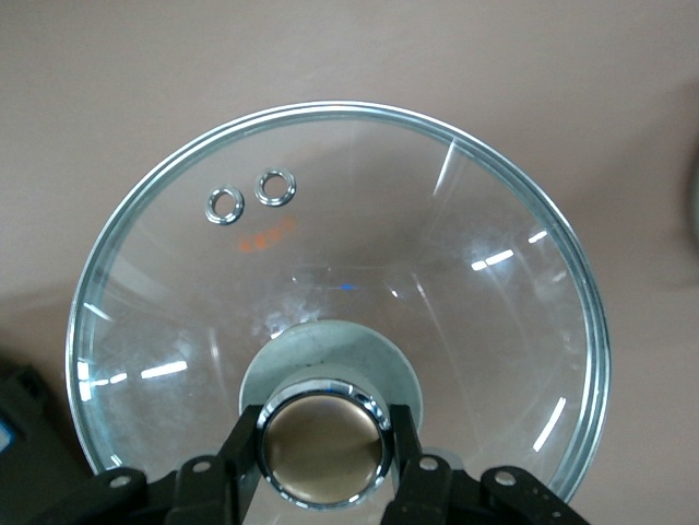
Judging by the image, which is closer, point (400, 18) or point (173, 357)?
point (173, 357)

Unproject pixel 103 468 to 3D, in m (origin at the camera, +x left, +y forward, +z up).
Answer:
(0.122, 0.205, -0.098)

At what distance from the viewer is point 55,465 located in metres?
0.455

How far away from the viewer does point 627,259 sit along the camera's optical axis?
1.459ft

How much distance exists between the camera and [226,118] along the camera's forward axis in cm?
39.5

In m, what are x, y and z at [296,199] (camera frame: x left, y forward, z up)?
(0.029, 0.217, 0.035)

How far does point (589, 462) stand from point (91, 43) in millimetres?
483

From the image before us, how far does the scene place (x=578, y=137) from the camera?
1.320 ft

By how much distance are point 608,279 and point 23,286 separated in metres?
0.629

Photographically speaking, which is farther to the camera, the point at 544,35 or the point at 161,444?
the point at 544,35

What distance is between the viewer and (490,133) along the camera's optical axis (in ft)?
1.316

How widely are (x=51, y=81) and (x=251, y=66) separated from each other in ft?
0.602

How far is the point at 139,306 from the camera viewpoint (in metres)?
0.212

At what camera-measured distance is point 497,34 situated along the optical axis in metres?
0.372

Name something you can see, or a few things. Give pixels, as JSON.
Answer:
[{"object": "lid", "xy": [360, 252]}]

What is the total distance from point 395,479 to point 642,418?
530mm

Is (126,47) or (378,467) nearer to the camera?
(378,467)

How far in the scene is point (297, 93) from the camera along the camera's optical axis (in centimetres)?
38.8
